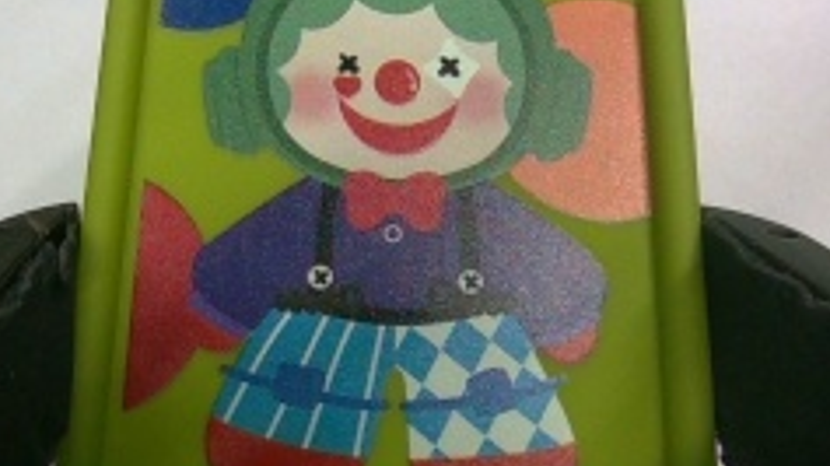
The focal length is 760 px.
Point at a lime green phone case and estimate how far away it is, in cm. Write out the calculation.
Location: (386, 453)
Endpoints: (85, 224), (695, 224)
Span in the image = 695 − 85 = 610 px
Real span ≈ 6.8 cm
Depth = focal length × real span / span in the image = 760 × 6.8 / 610 = 8.5 cm
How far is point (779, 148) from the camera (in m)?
0.215
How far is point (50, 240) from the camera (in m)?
0.083
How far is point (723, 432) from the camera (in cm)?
8.1
